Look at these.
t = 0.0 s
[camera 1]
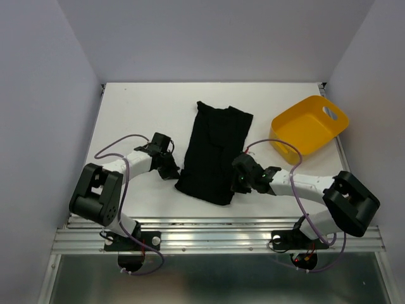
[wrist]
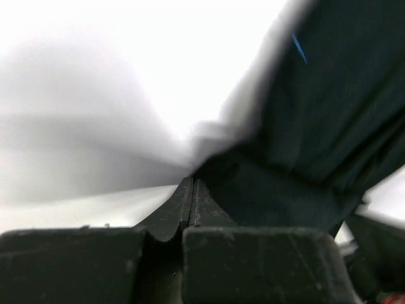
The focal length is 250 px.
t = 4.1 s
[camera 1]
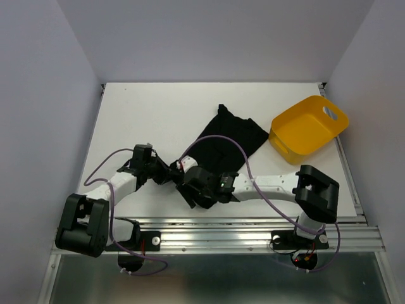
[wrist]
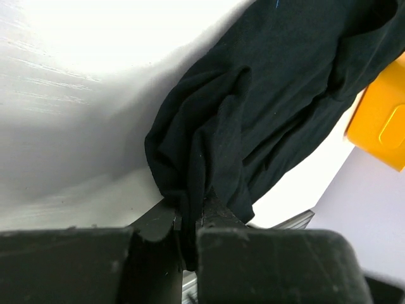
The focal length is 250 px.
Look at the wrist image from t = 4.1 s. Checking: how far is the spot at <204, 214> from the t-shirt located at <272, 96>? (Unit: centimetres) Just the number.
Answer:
13.6
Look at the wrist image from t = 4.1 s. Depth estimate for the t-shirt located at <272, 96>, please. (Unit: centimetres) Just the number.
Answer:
19.5
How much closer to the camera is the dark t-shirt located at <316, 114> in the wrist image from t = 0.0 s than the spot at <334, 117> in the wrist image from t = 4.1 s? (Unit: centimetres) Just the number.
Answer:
14.8
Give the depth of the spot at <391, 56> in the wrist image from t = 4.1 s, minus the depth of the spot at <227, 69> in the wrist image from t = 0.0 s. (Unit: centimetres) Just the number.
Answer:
22.8
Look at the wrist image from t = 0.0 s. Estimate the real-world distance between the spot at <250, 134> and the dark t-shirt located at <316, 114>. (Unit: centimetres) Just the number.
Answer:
4.8
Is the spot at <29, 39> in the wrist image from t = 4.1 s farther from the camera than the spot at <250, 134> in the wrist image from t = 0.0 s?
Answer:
No
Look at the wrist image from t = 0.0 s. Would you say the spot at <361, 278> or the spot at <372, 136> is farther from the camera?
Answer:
spot at <361, 278>
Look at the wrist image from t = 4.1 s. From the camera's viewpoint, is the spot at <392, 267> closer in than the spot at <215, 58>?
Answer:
No
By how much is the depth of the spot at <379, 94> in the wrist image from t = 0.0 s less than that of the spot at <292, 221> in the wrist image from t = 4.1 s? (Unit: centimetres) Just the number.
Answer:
46.6
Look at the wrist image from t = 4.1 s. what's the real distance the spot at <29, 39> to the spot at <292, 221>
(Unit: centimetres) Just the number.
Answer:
65.7
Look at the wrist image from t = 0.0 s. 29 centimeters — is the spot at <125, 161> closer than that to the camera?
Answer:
Yes
